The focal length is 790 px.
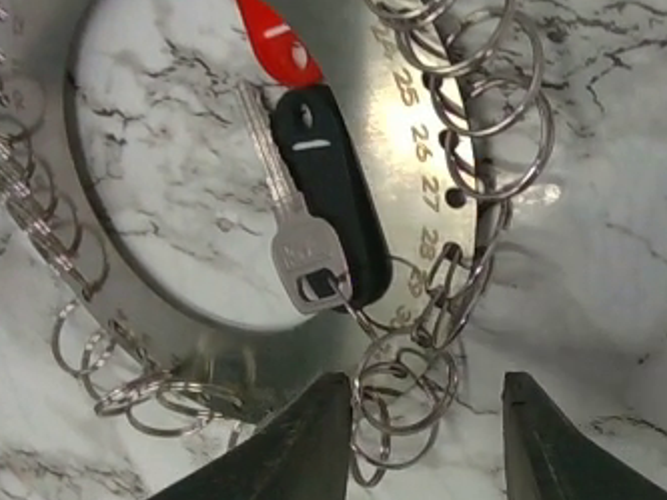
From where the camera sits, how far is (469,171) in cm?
14.9

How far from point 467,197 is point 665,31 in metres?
0.047

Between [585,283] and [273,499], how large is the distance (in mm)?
82

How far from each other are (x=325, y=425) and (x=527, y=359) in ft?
0.192

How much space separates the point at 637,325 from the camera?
14.2cm

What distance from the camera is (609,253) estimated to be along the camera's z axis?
0.140m

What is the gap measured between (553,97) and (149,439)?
16.6cm

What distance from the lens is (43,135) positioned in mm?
214

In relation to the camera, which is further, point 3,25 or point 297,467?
point 3,25

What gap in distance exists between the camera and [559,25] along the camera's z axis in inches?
5.23

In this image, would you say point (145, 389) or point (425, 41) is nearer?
point (425, 41)

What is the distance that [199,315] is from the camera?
0.698 ft

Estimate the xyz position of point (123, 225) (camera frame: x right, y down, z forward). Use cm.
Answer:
(-5.4, -0.6, 21.9)

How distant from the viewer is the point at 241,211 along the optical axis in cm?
19.2

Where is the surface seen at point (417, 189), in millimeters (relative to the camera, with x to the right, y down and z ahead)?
(17, -12, 157)

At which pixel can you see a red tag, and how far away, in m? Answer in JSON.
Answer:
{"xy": [275, 39], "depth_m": 0.167}

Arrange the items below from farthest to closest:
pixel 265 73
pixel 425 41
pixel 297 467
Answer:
pixel 265 73 > pixel 425 41 > pixel 297 467

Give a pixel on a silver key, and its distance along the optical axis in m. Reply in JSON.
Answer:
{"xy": [291, 213], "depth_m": 0.182}

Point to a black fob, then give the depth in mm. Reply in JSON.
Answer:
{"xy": [335, 193], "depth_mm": 166}

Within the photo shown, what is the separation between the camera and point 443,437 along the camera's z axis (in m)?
0.178
